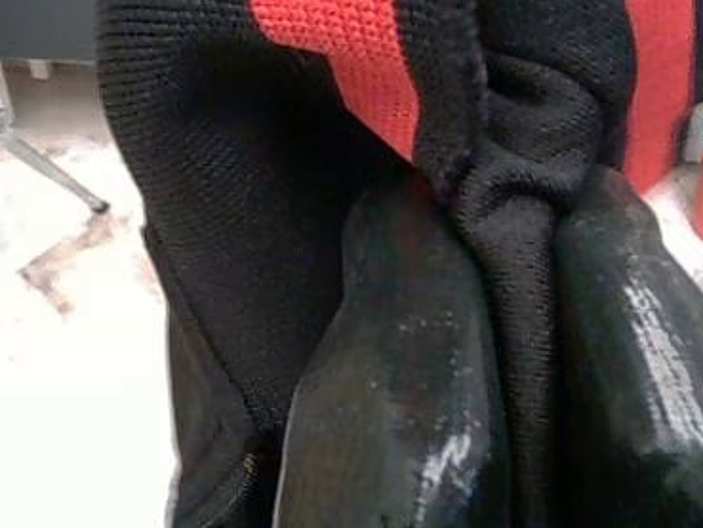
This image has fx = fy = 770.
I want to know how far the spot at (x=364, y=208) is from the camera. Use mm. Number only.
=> 86
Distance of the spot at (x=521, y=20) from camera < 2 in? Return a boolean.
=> False
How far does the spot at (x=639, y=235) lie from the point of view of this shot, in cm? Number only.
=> 7.2
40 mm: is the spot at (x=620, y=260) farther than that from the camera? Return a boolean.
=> True
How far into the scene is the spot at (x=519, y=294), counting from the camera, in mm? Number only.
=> 69
